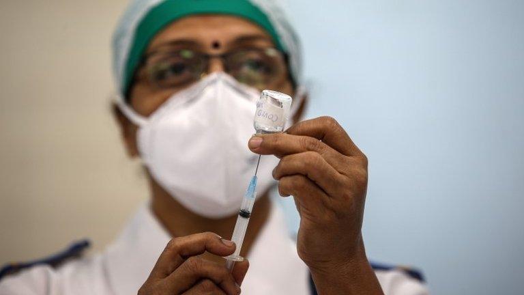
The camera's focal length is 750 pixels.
Query: Checking: how far is the white face mask from my camera right now (millimetres)?
Result: 652
Query: The vaccine vial at (271, 112) is how far from the syringe barrel at (242, 224) (millimetres)?
Result: 82
Query: How wide do my fingers need to spread to hold the vaccine vial (millimetres)?
Result: 22
Query: For the white face mask, is its width over 70mm? Return a boolean.
Result: true
